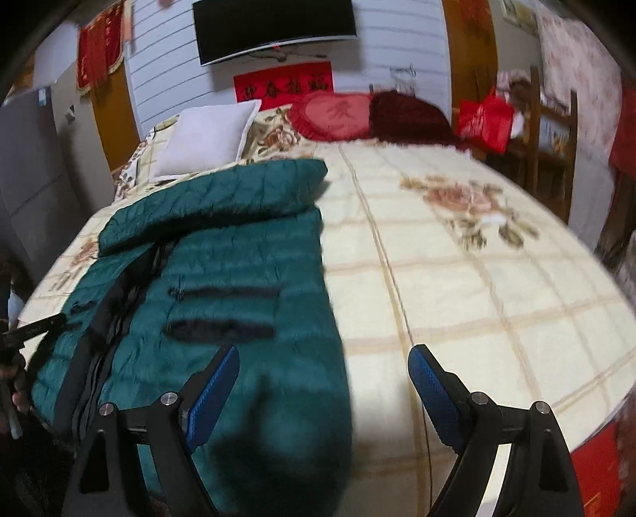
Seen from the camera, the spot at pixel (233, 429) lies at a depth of 12 cm.
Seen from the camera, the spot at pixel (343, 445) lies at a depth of 12 cm.
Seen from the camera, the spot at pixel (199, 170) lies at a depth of 77 cm.
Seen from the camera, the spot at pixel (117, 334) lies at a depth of 18 cm.
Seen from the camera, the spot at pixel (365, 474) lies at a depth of 12 cm.
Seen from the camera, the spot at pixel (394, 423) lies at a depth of 14 cm.
